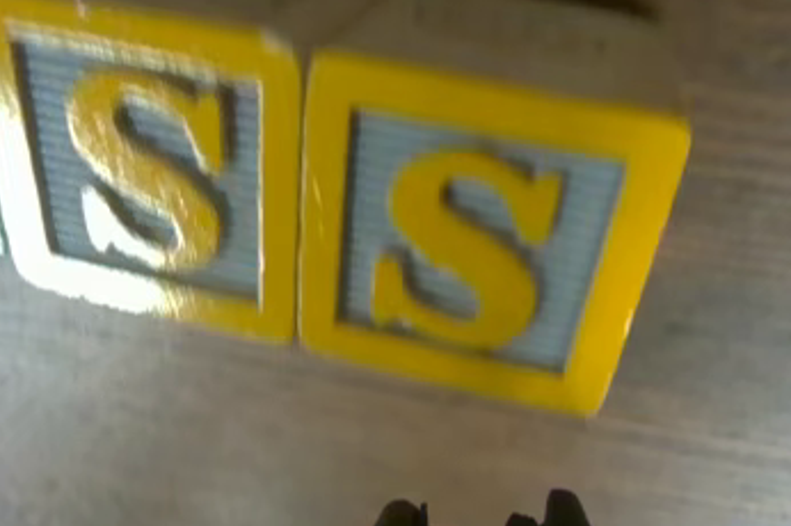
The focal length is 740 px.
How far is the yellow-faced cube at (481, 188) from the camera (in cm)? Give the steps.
True size ≈ 2.9 cm
Edges: (305, 150), (660, 228)
Apparent size = √((660 - 305)² + (228 - 150)²) = 363 px
Distance from the camera = focal length × true size / apparent size = 740 × 2.9 / 363 = 5.9 cm
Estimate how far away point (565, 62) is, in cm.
6.3
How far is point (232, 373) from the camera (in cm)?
12.0
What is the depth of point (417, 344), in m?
0.070
